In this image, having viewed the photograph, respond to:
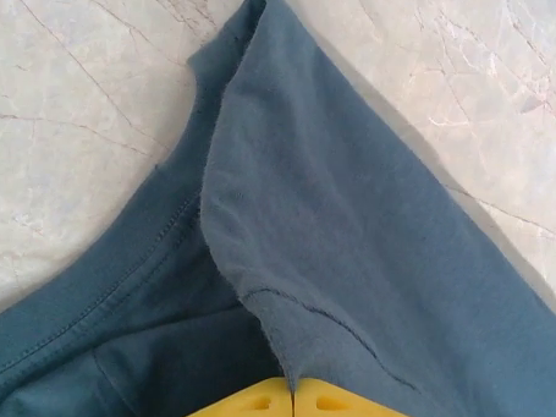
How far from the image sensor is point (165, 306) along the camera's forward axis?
0.631 feet

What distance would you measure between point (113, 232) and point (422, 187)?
0.419 ft

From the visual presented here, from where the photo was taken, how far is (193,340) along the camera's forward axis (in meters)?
0.193

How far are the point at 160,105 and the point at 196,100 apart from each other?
13 mm

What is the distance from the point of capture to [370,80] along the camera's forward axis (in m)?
0.190

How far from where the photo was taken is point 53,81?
16.5 cm

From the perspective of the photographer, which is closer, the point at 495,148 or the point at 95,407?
the point at 95,407

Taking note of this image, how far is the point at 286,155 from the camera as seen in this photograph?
19.2 centimetres

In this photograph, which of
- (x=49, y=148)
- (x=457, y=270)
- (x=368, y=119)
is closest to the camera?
(x=49, y=148)

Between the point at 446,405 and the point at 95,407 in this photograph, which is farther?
the point at 446,405

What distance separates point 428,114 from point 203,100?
0.092 metres

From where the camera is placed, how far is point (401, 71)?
19.2 centimetres

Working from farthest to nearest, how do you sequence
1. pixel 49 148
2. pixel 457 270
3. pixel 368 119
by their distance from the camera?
pixel 457 270 > pixel 368 119 > pixel 49 148

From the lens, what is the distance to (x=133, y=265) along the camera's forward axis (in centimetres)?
18.2

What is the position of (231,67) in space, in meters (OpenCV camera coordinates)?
(-0.017, -0.051, 0.178)

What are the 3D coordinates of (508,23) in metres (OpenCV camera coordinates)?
(0.096, -0.077, 0.198)

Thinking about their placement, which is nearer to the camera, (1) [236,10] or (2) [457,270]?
(1) [236,10]

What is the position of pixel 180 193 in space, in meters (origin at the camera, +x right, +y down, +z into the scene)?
(-0.037, -0.005, 0.182)

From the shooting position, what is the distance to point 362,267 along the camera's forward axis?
0.211 m

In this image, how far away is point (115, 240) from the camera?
7.03 inches

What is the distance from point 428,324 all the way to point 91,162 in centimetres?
16.2

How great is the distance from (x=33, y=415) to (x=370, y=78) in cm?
18.2
